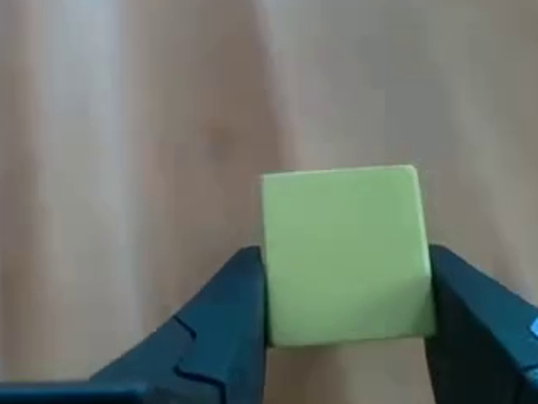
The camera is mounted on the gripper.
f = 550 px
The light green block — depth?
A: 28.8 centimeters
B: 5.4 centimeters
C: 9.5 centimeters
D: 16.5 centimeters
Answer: C
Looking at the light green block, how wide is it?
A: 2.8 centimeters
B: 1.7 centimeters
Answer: A
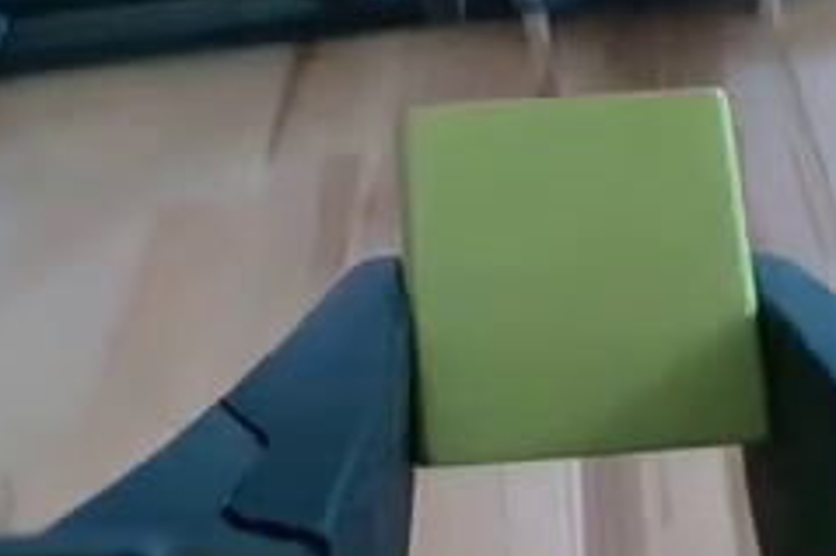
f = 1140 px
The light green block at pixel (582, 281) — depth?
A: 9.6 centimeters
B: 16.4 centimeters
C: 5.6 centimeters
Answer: A
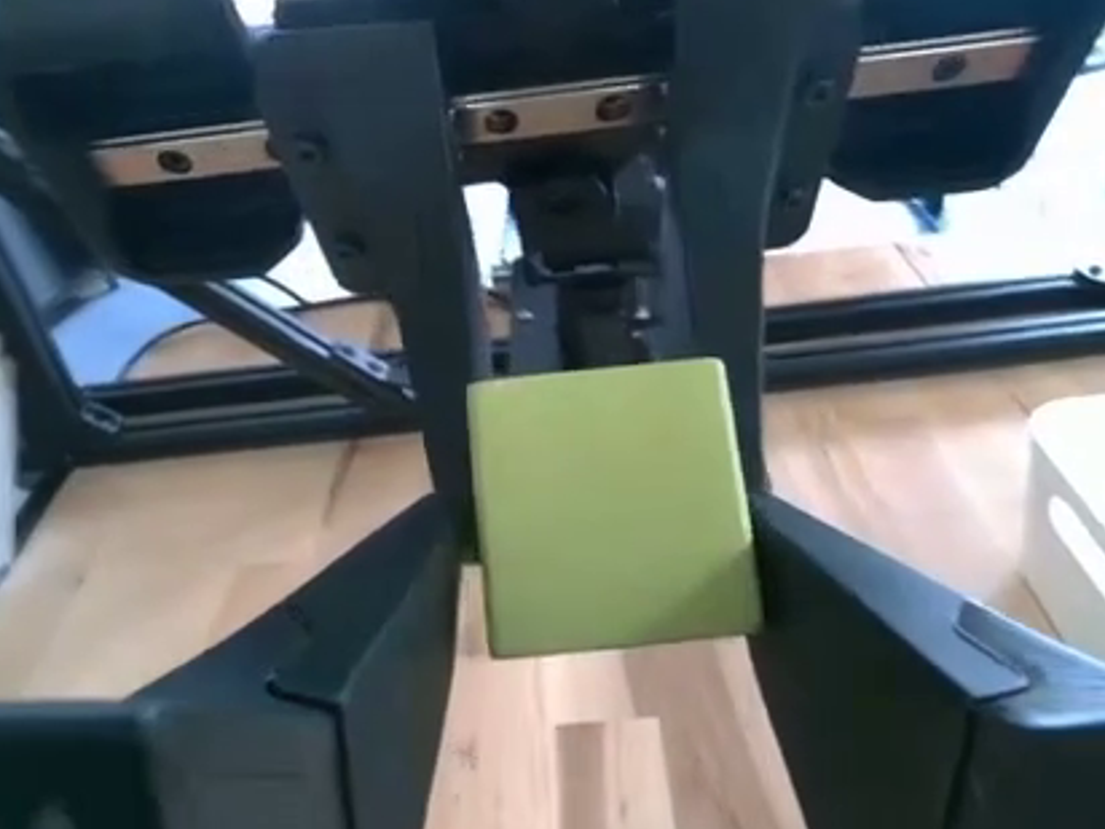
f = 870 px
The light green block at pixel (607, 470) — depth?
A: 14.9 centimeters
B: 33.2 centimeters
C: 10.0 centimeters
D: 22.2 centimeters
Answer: C
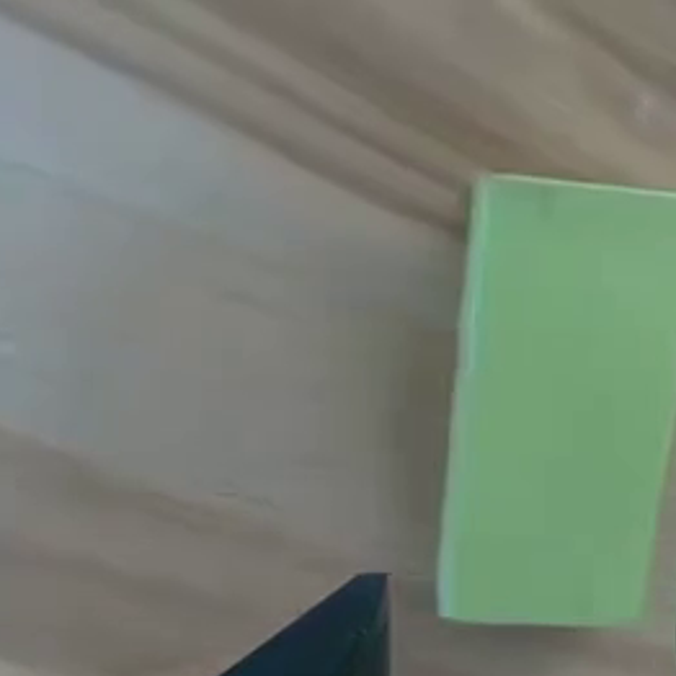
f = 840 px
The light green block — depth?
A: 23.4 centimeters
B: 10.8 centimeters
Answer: B
